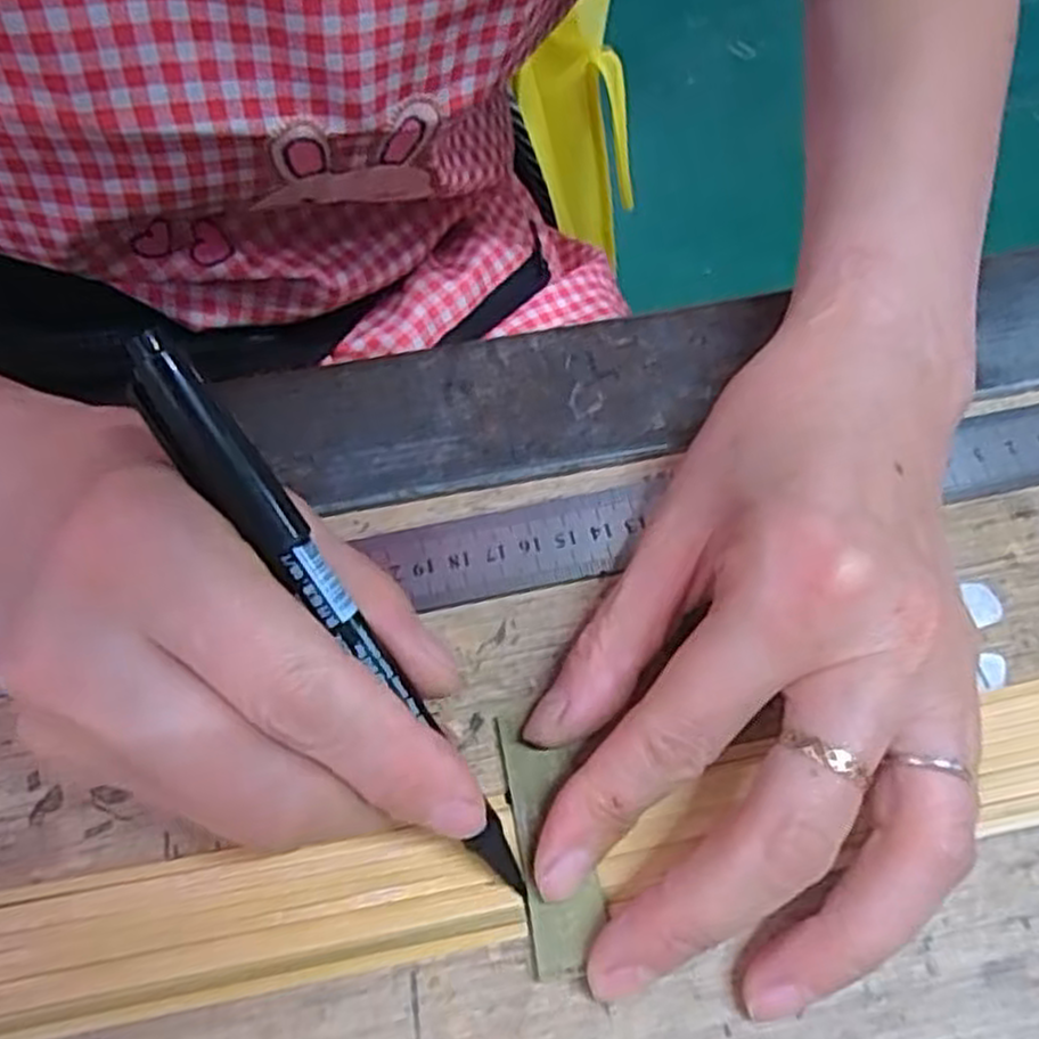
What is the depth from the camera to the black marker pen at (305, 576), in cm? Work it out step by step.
Edge pixels: (129, 347), (517, 867)
Actual size across the view ≈ 12.7 cm
Size in pixels = √((517 − 129)² + (867 − 347)²) = 649 px
Focal length ≈ 870 px
Depth = focal length × actual size / size in pixels = 870 × 12.7 / 649 = 17.0 cm
